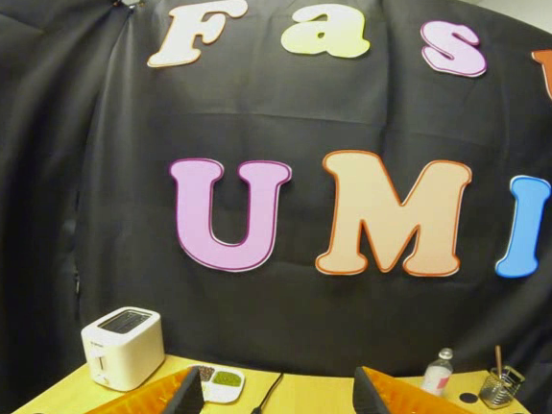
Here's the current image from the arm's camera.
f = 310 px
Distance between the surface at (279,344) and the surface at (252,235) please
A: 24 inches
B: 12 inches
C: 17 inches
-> B
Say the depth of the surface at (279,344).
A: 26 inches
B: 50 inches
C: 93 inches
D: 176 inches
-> A
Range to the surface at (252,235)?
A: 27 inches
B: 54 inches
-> A
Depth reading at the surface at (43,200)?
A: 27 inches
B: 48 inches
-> A
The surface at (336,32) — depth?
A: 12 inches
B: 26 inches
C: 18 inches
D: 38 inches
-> B
